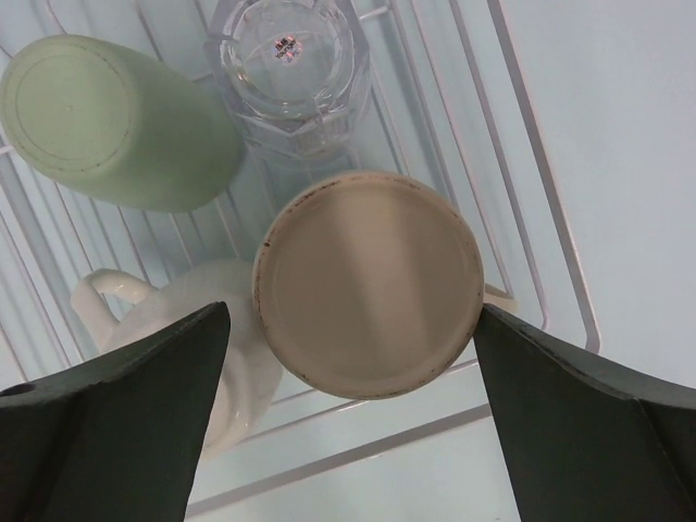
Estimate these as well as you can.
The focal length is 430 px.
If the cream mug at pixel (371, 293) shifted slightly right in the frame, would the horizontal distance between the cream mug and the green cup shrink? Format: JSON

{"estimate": "no"}

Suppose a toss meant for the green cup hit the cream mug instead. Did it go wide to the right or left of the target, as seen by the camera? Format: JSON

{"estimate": "right"}

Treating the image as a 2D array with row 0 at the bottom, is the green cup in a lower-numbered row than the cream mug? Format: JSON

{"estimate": "no"}

